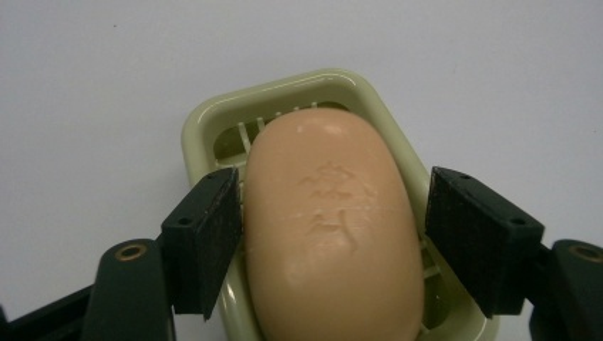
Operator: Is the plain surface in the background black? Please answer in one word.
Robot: No
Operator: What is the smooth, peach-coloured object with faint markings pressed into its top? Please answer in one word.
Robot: Soap
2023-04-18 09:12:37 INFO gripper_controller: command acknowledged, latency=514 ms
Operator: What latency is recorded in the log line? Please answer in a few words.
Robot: 514 ms
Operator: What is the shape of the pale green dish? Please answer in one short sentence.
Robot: The dish is rectangular with rounded corners.
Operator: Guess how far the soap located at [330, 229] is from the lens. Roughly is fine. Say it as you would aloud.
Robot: three inches
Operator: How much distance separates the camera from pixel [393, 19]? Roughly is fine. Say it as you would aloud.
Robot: eight inches
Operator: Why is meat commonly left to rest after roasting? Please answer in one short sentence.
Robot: Resting helps the meat to retain its juices when it is carved.
